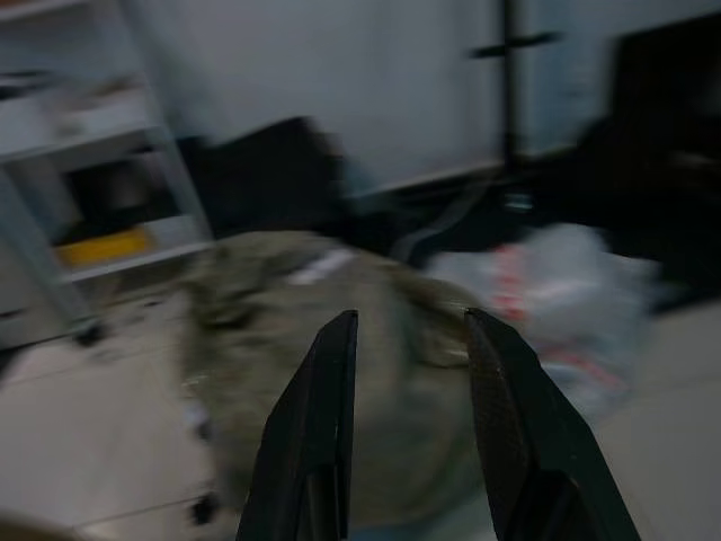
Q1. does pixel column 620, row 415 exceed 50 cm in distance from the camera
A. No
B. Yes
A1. B. Yes

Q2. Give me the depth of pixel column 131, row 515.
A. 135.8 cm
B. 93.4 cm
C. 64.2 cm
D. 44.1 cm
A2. B. 93.4 cm

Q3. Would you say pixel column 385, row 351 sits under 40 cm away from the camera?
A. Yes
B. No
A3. B. No

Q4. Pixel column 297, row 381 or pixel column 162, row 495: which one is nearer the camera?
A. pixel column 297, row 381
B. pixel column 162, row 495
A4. A. pixel column 297, row 381

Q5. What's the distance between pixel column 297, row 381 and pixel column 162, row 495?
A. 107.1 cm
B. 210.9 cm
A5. A. 107.1 cm

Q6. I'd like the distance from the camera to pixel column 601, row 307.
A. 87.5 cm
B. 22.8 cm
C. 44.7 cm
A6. A. 87.5 cm

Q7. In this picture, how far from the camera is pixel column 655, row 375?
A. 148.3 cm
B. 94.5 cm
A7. B. 94.5 cm

